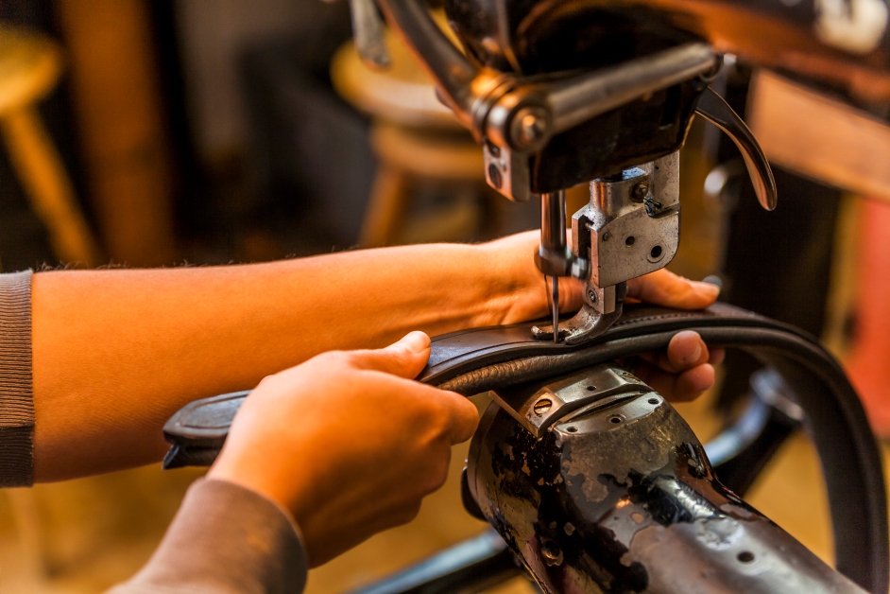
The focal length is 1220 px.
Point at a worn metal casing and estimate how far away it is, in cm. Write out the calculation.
Location: (630, 222)
Edges: (590, 281), (678, 153)
Size in pixels = √((678 − 590)² + (281 − 153)²) = 155 px
True size ≈ 6.3 cm
Distance = focal length × true size ÷ size in pixels = 1220 × 6.3 ÷ 155 = 49.6 cm
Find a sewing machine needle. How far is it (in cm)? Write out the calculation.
Location: (556, 307)
Edges: (555, 276), (556, 341)
Size in pixels = √((556 − 555)² + (341 − 276)²) = 65 px
True size ≈ 2.8 cm
Distance = focal length × true size ÷ size in pixels = 1220 × 2.8 ÷ 65 = 52.6 cm
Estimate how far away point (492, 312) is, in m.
0.637
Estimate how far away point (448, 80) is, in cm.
43.9
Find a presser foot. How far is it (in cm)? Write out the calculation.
Location: (588, 317)
Edges: (539, 340), (626, 293)
Size in pixels = √((626 − 539)² + (340 − 293)²) = 99 px
True size ≈ 4.3 cm
Distance = focal length × true size ÷ size in pixels = 1220 × 4.3 ÷ 99 = 53.0 cm
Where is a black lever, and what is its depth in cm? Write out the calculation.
Location: (744, 144)
Edges: (706, 89), (777, 201)
Size in pixels = √((777 − 706)² + (201 − 89)²) = 133 px
True size ≈ 5.5 cm
Distance = focal length × true size ÷ size in pixels = 1220 × 5.5 ÷ 133 = 50.5 cm
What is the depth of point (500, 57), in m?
0.451
